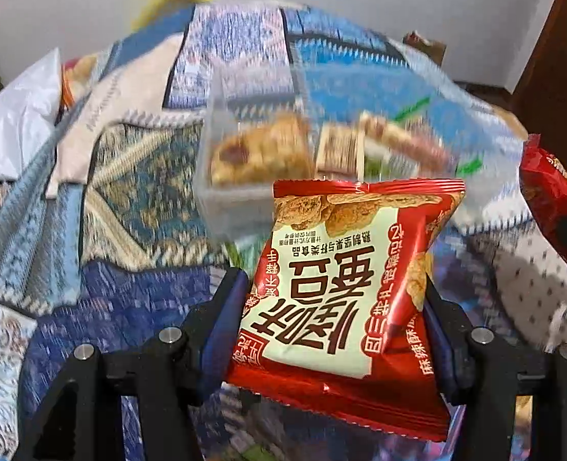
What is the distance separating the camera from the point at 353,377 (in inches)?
2.94

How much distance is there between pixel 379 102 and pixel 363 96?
0.073ft

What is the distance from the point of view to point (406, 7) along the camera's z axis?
3.806 feet

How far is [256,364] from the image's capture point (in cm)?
8.7

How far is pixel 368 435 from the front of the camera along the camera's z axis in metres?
0.16

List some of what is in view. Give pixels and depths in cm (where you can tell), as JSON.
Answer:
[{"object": "patterned bedspread", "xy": [71, 231], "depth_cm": 26.0}, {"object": "clear plastic bin", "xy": [225, 190]}]

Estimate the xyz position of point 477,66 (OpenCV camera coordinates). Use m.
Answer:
(1.201, -1.014, 1.507)

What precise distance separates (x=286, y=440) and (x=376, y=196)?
5.94 inches

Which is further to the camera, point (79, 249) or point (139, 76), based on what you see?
point (139, 76)

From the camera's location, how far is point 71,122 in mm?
374

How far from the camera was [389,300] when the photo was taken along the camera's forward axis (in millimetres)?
81

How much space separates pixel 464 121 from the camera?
359 mm

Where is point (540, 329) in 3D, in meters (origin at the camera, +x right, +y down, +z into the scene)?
(0.205, 0.092, 0.187)

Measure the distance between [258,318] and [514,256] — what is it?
25.0 centimetres

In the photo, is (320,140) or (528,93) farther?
(528,93)

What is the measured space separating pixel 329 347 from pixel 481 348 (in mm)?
40

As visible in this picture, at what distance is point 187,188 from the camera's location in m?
0.29

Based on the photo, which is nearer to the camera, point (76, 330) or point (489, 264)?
point (76, 330)
